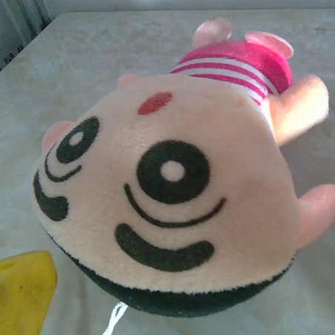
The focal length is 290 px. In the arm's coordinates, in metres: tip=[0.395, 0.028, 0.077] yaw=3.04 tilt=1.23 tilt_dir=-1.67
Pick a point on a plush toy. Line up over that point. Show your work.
Plush toy: pixel (172, 181)
Where the gripper would land: (199, 268)
Gap right in the picture ≈ -0.008 m
Gap up in the picture ≈ 0.018 m
Picture right, in the arm's axes = (cos(yaw), sin(yaw)) = (cos(3.04), sin(3.04)) = (-0.995, 0.101)
Picture up, in the arm's axes = (-sin(yaw), cos(yaw)) = (-0.101, -0.995)
Move = gap right * picture right + gap up * picture up = -0.008 * (-0.995, 0.101) + 0.018 * (-0.101, -0.995) = (0.006, -0.019) m
New position = tip + move = (0.395, 0.028) + (0.006, -0.019) = (0.401, 0.009) m
Length of the move = sqrt(0.006^2 + (-0.019)^2) = 0.01992 m
Already lined up (within 0.02 m)? 0.01992 < 0.02, so yes
